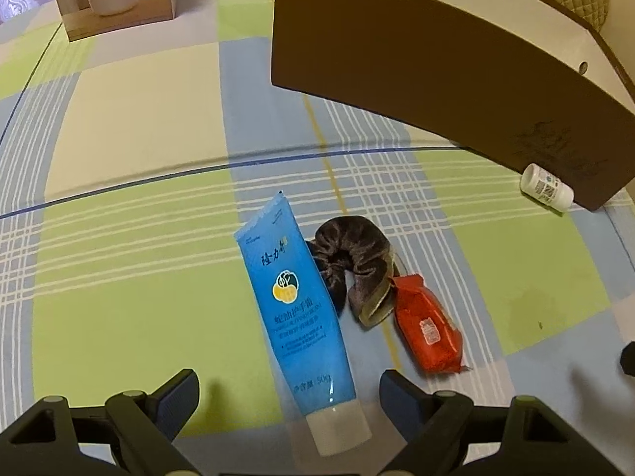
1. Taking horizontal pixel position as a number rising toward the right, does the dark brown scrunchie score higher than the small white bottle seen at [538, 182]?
no
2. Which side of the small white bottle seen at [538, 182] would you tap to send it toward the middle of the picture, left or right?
right
